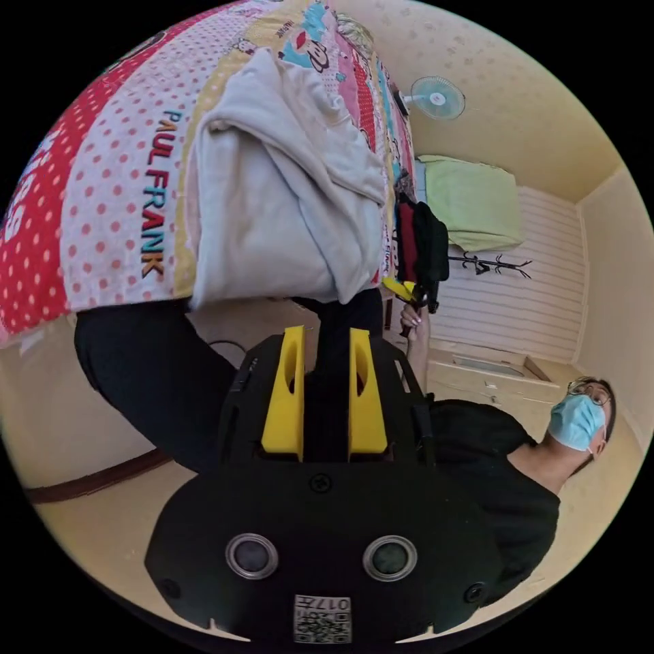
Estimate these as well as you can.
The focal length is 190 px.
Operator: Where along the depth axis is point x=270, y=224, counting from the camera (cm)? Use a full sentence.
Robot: The estimated depth of point x=270, y=224 from the camera is 23.0 centimetres.
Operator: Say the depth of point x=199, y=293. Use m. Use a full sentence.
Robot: Point x=199, y=293 has a depth from the camera of 0.204 metres.
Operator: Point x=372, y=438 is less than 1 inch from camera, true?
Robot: nope
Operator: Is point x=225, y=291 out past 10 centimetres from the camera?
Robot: yep
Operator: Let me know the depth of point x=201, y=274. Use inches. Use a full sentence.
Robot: Looking through the camera, point x=201, y=274 is about 7.4 inches away.
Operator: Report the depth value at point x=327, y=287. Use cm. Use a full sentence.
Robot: Point x=327, y=287 is at a depth of 43.1 centimetres.
